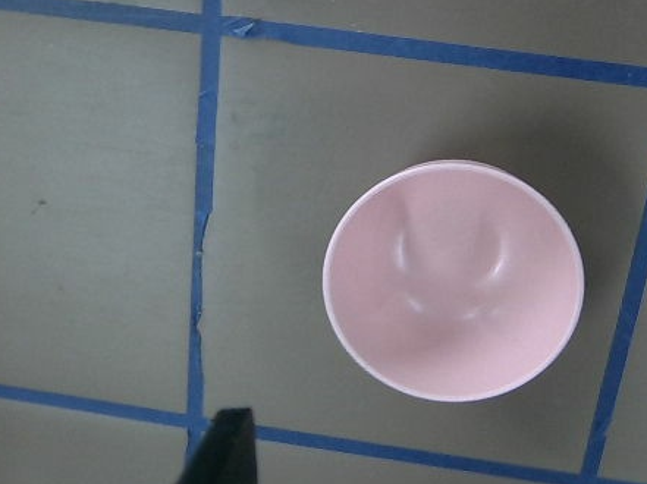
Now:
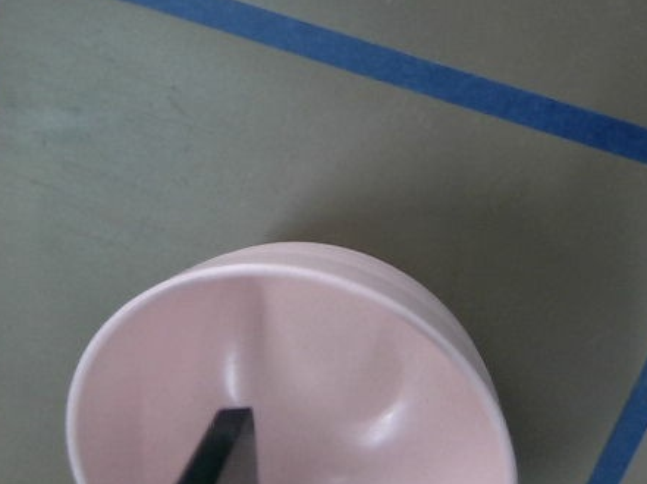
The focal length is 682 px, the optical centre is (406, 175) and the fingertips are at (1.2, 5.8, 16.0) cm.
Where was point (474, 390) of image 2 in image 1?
[553, 219]
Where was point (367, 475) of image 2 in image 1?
[490, 302]
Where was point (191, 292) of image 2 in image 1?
[376, 199]
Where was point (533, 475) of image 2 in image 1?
[589, 296]
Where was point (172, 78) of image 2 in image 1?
[333, 86]
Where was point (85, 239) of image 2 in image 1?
[287, 198]
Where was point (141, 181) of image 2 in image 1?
[319, 153]
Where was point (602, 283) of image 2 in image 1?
[608, 161]
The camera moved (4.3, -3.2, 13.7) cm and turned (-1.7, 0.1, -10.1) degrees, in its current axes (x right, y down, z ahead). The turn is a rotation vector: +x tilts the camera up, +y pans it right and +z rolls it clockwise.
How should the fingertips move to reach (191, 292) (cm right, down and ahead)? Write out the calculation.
In image 1: (376, 199)
Lens distortion: small
Without the rotation = (376, 199) rotated by (1.7, -0.1, 10.1) degrees = (373, 173)
Disparity in x = 373 − 191 = 182 px
Pixels from centre = 373 − 406 = -33 px
Depth = (focal length × move right − pixels from centre × move ahead) / disparity = (682 × 4.3 − (-33) × 13.7) / 182 = (2932.6 − (-452.1)) / 182 = 3384.7 / 182 = 18.6 cm
Right of the camera = (x − centre x) × depth / focal length = (191 − 406) × 18.6 / 682 = -5.9 cm
Down from the camera = (y − centre y) × depth / focal length = (292 − 175) × 18.6 / 682 = 3.2 cm
Offset = (right, down, depth) − fingertips = (-5.9, 3.2, 18.6) − (1.2, 5.8, 16.0) = (-7.1, -2.6, 2.6) cm
Would the fingertips close on that exact spot? no
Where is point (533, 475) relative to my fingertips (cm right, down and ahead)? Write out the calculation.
In image 1: (589, 296)
Lens distortion: small
Without the rotation = (589, 296) rotated by (1.7, -0.1, 10.1) degrees = (565, 305)
Disparity in y = 305 − 475 = -170 px
Pixels from centre = 305 − 175 = 130 px
Depth = (focal length × move down − pixels from centre × move ahead) / disparity = (682 × (-3.2) − 130 × 13.7) / (-170) = (-2182.4 − 1781) / (-170) = -3963.4 / (-170) = 23.3 cm
Right of the camera = (x − centre x) × depth / focal length = (533 − 406) × 23.3 / 682 = 4.3 cm
Down from the camera = (y − centre y) × depth / focal length = (475 − 175) × 23.3 / 682 = 10.2 cm
Offset = (right, down, depth) − fingertips = (4.3, 10.2, 23.3) − (1.2, 5.8, 16.0) = (3.1, 4.4, 7.3) cm
Would the fingertips close on that exact spot? no
